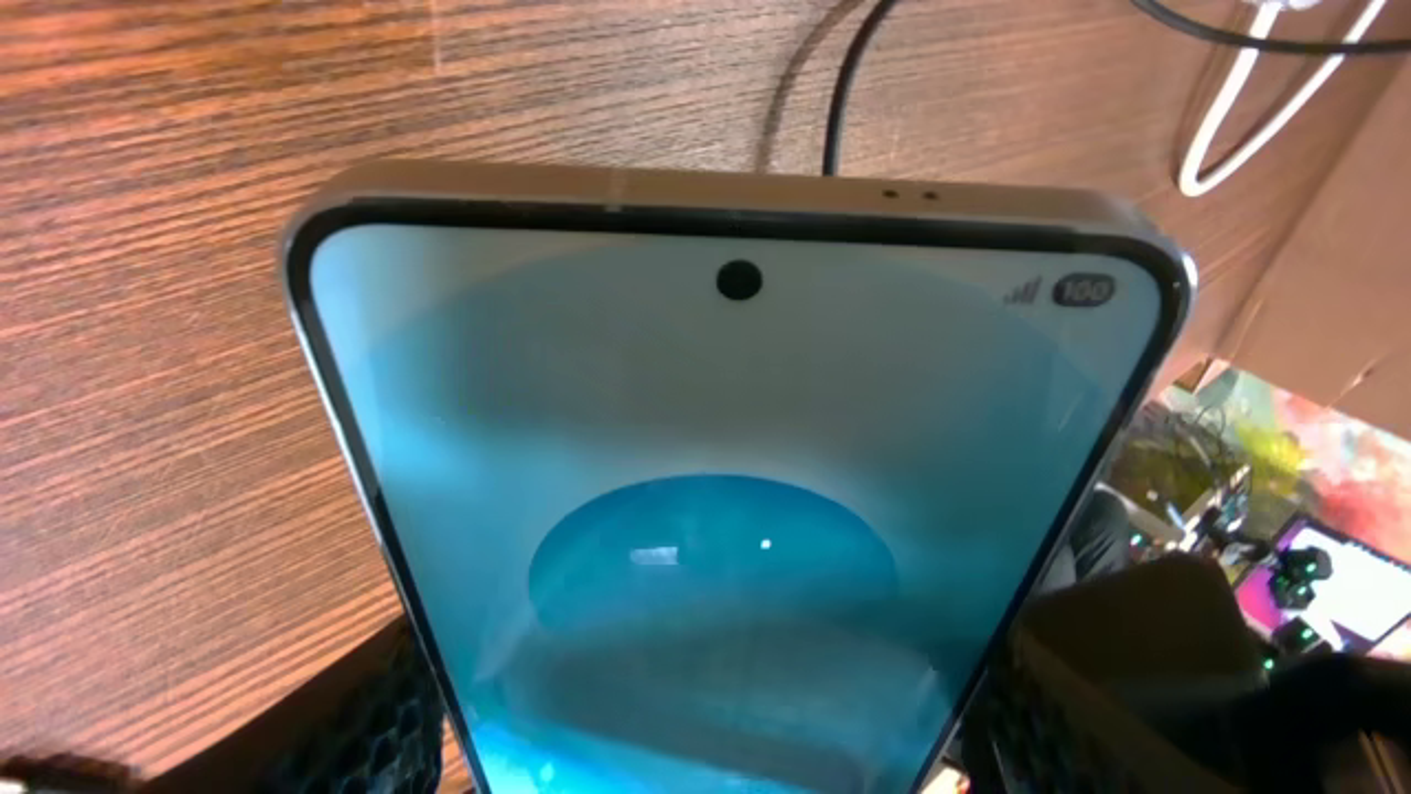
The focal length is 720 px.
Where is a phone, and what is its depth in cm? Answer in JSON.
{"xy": [733, 400], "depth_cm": 6.4}
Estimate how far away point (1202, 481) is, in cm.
180.8
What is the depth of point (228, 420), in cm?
13.5
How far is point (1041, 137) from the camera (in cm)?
26.6
